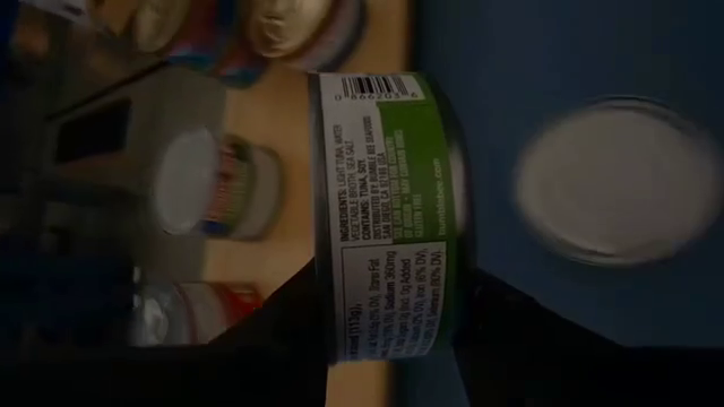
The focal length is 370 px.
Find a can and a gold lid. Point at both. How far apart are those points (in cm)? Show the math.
Can: at (393, 215), depth ≈ 7.4 cm
Gold lid: at (285, 23), depth ≈ 25.2 cm
Gap across the image ≈ 14.2 cm
Depth gap = 25.2 − 7.4 = 17.8 cm
Total distance = √(gap across the image² + depth gap²) = √(14.2² + 17.8²) = 22.8 cm
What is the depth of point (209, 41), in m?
0.279
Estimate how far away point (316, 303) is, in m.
0.073
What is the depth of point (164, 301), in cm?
24.2
